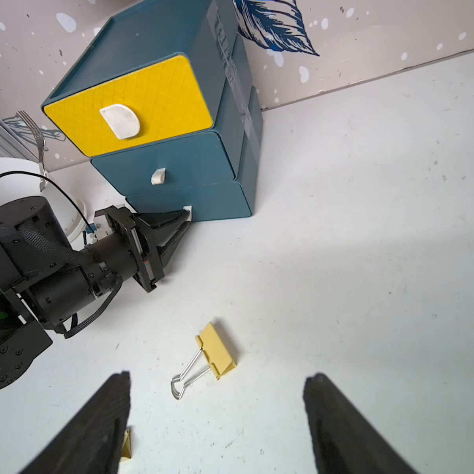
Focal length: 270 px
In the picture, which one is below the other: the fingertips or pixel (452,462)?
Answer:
Pixel (452,462) appears below the fingertips in the picture.
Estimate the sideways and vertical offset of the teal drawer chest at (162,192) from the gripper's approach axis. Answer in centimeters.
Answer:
Move 7.7 cm left and 3.2 cm down.
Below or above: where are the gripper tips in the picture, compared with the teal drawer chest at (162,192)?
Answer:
The gripper tips appear below the teal drawer chest at (162,192) in the picture.
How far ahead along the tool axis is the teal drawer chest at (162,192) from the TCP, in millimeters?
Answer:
Roughly 300 mm ahead of the tips.
